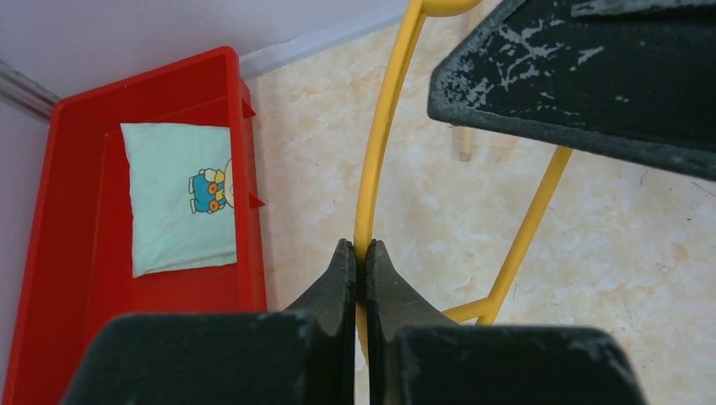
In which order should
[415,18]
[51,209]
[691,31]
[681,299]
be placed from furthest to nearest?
1. [51,209]
2. [681,299]
3. [415,18]
4. [691,31]

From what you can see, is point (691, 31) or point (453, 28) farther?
point (453, 28)

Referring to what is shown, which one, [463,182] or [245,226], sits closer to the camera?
[245,226]

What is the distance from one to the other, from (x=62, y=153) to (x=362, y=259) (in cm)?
58.0

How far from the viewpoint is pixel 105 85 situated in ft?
1.835

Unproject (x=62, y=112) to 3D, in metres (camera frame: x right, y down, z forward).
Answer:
(-0.437, -0.131, 0.523)

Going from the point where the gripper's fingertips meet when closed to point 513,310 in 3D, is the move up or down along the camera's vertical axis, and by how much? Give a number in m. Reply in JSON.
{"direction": "down", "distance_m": 0.094}

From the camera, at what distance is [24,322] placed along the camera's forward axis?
1.360ft

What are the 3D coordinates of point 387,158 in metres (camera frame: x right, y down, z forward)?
(0.030, -0.058, 0.475)

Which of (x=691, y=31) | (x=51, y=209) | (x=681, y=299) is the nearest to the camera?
(x=691, y=31)

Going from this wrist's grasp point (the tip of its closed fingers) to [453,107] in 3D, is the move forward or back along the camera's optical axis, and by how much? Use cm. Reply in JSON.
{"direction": "back", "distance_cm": 6.3}

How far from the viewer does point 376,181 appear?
0.432ft

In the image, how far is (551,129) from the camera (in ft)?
0.235

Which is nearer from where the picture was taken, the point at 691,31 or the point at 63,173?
the point at 691,31

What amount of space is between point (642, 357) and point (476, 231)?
194 mm

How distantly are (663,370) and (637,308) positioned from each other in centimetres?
5.7

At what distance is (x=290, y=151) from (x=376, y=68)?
0.569ft

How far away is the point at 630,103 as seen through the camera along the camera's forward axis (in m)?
0.062

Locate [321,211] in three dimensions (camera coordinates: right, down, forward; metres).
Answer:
(-0.055, 0.011, 0.470)

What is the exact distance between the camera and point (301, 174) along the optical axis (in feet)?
1.623

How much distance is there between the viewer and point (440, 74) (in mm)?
87

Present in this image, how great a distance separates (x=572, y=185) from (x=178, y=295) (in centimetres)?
49.9

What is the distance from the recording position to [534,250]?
1.311ft

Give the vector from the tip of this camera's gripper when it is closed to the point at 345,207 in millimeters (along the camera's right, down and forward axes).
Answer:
(-23, -14, 315)

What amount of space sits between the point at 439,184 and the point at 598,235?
7.09 inches

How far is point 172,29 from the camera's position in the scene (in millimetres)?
510

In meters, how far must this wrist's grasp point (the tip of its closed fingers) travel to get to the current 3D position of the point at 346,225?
0.308
